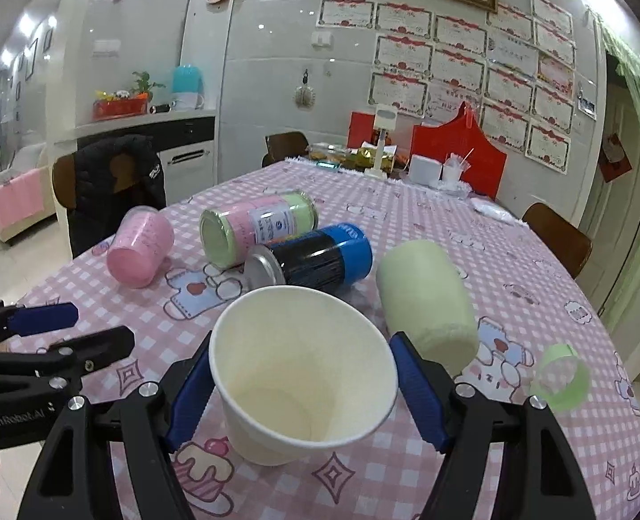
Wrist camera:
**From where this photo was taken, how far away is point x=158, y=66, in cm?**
107.3 cm.

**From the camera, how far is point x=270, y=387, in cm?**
13.1 cm.

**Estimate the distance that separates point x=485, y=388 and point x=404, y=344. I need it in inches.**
6.3 in.

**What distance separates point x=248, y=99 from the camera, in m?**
1.268 m.

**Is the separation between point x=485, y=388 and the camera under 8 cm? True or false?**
False.

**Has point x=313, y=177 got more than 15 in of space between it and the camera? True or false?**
True.

